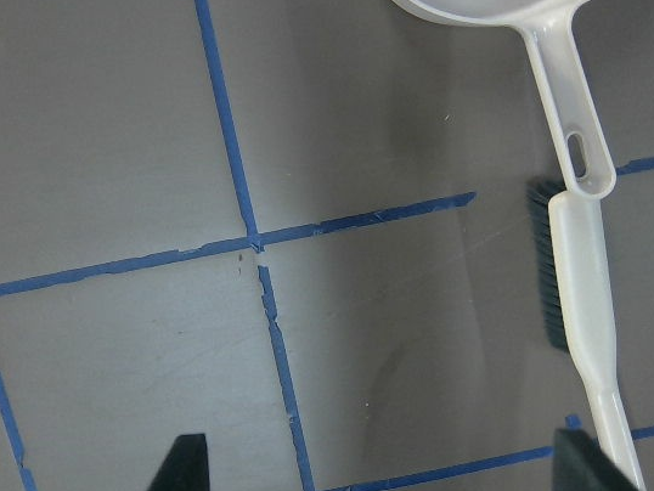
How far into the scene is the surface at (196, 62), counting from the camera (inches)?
approx. 17.2 in
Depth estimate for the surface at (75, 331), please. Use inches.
approx. 19.1 in
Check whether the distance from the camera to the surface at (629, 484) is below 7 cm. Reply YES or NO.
NO
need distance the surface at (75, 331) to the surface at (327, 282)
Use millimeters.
approx. 217 mm
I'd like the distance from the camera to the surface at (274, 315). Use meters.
approx. 0.486 m
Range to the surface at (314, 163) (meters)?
approx. 0.456 m
